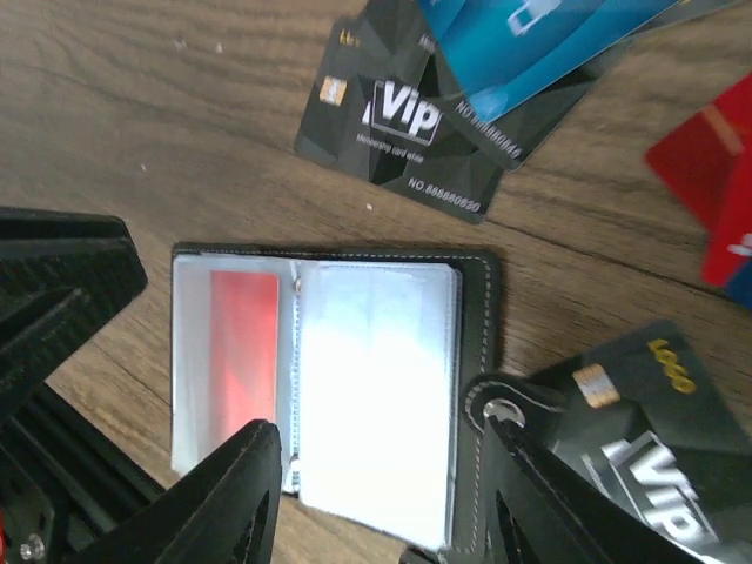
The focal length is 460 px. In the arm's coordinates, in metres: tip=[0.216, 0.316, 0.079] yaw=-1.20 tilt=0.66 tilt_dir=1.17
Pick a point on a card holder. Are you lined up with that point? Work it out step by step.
Card holder: at (479, 309)
Going straight down, the gripper lands at: (471, 390)
Error right in the picture: about 0.003 m
Error up in the picture: about 0.026 m
Picture right, in the arm's axes = (cos(yaw), sin(yaw)) = (cos(-1.20), sin(-1.20)) = (0.362, -0.932)
Picture up, in the arm's axes = (-sin(yaw), cos(yaw)) = (0.932, 0.362)
Move = error right * picture right + error up * picture up = 0.003 * (0.362, -0.932) + 0.026 * (0.932, 0.362) = (0.025, 0.007) m
Goal = tip + move = (0.216, 0.316) + (0.025, 0.007) = (0.241, 0.323) m
Distance to move = sqrt(0.025^2 + 0.007^2) = 0.026 m
Lined up (within 0.02 m)? 0.026 >= 0.02, so no
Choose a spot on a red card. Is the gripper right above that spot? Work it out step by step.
Red card: at (241, 341)
Going straight down, the gripper lands at: (471, 390)
Error right in the picture: about -0.098 m
Error up in the picture: about 0.009 m
Picture right, in the arm's axes = (cos(yaw), sin(yaw)) = (cos(-1.20), sin(-1.20)) = (0.362, -0.932)
Picture up, in the arm's axes = (-sin(yaw), cos(yaw)) = (0.932, 0.362)
Move = error right * picture right + error up * picture up = -0.098 * (0.362, -0.932) + 0.009 * (0.932, 0.362) = (-0.027, 0.095) m
Goal = tip + move = (0.216, 0.316) + (-0.027, 0.095) = (0.189, 0.411) m
Distance to move = sqrt((-0.027)^2 + 0.095^2) = 0.099 m
Lined up (within 0.02 m)? 0.099 >= 0.02, so no
